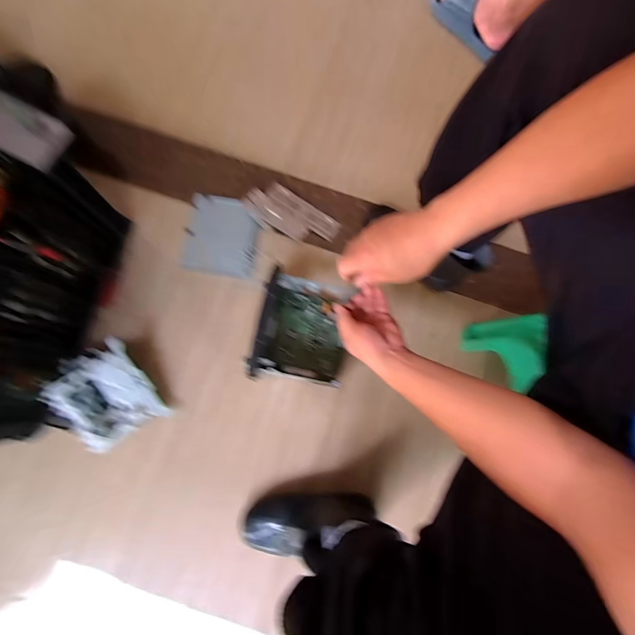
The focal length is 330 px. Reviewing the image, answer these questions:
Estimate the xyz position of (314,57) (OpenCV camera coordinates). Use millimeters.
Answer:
(-10, -765, 967)

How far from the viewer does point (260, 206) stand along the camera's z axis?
0.746 metres

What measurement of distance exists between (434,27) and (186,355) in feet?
3.830

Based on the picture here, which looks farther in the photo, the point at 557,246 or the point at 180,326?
the point at 180,326

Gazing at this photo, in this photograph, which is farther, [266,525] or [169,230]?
[169,230]

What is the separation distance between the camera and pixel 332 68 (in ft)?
3.221

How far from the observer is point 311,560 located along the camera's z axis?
46.0cm

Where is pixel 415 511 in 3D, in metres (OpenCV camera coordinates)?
(0.188, 0.371, 0.627)

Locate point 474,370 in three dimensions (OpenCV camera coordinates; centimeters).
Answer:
(33.5, 11.2, 69.9)

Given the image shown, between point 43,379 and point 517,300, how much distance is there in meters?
0.963

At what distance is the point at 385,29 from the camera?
0.996 m

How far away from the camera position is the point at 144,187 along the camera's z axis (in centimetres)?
76.5

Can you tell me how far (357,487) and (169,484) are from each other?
364 mm

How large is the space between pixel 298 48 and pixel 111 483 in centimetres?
119.1

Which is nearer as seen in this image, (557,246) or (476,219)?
(476,219)

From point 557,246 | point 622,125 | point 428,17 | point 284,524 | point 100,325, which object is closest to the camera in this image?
point 622,125

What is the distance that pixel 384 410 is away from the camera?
668mm

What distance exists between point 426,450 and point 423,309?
30.0 cm

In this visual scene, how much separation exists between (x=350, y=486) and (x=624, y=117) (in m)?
0.642

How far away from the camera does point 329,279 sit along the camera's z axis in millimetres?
733

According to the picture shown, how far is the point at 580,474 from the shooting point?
0.865ft

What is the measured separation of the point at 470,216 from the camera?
0.321 m

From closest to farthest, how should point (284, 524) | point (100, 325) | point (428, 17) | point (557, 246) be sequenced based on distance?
point (557, 246)
point (284, 524)
point (100, 325)
point (428, 17)
